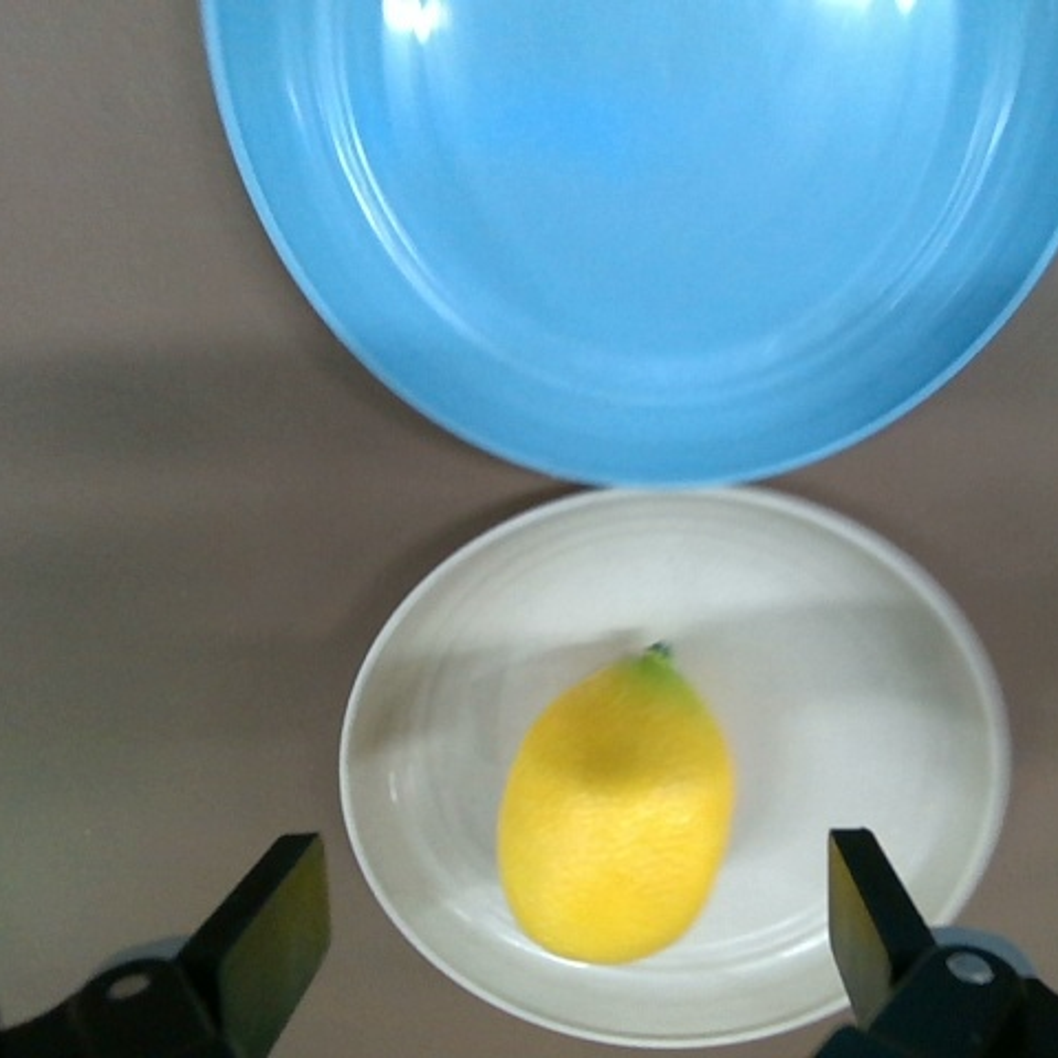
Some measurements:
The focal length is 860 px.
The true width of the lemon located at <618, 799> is 73 millimeters.
